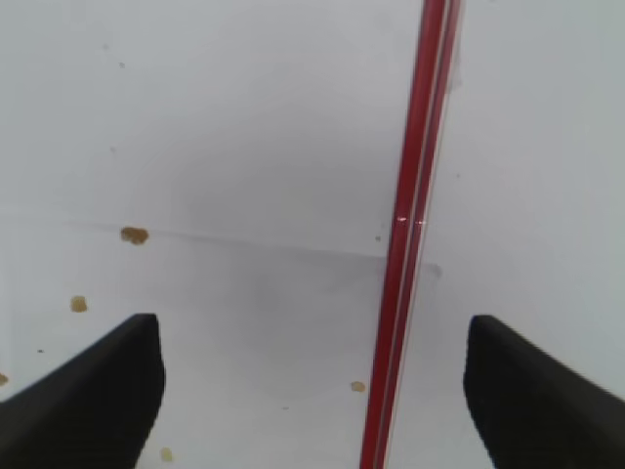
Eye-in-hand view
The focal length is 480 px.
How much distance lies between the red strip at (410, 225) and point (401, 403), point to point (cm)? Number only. 7.9
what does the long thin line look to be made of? It looks like glossy plastic or tape, though it's hard to be sure from the photo.
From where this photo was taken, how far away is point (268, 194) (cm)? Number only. 16.3
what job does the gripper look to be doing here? Can't tell for sure, but it looks like it's hovering open over a pale surface with nothing between its fingers.
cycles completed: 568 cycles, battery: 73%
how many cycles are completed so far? 568 cycles
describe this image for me A close, slightly blurry view of a pale grey-white surface with scattered brown specks and a long dark red line running down it, with two dark gripper fingers at the bottom.
